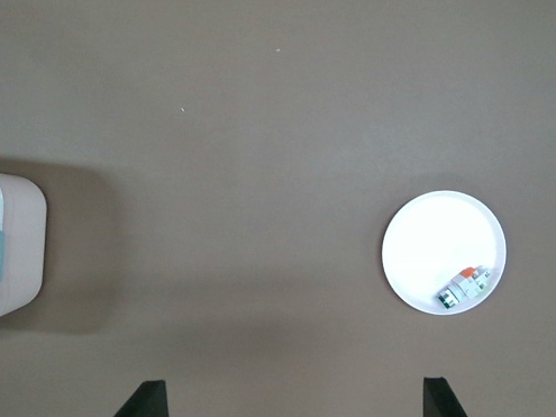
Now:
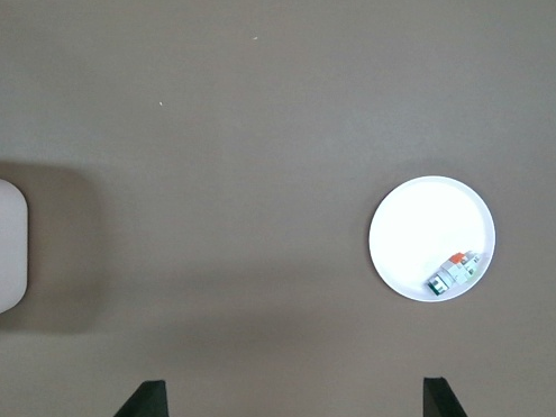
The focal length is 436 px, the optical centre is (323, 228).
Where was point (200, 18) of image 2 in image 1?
[225, 29]
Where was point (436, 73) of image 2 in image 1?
[453, 91]
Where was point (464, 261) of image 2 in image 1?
[475, 275]
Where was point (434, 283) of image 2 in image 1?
[444, 296]
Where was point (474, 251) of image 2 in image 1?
[485, 266]
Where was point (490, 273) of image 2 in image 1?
[500, 288]
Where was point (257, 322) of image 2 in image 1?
[268, 328]
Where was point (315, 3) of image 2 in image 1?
[337, 19]
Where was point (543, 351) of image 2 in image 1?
[550, 368]
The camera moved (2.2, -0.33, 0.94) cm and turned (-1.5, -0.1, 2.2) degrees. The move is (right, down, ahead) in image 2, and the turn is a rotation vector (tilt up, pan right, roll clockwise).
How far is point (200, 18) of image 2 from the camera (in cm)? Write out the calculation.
Same point in image 1: (225, 29)
Lens distortion: small
With the camera's turn undone = (225, 29) rotated by (1.5, 0.1, -2.2) degrees = (217, 19)
Parallax in x = 217 - 200 = 17 px
Pixels from centre = 217 - 323 = -106 px
Depth = (focal length * move right - pixels from centre * move ahead) / parallax = (436 * 2.2 - (-106) * 0.94) / 17 = (959.2 - (-99.64)) / 17 = 1058.84 / 17 = 62.3 cm
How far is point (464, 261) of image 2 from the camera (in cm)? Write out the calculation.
Same point in image 1: (475, 275)
Lens distortion: small
With the camera's turn undone = (475, 275) rotated by (1.5, 0.1, -2.2) degrees = (477, 258)
Parallax in x = 477 - 464 = 13 px
Pixels from centre = 477 - 323 = 154 px
Depth = (focal length * move right - pixels from centre * move ahead) / parallax = (436 * 2.2 - 154 * 0.94) / 13 = (959.2 - 144.76) / 13 = 814.44 / 13 = 62.6 cm
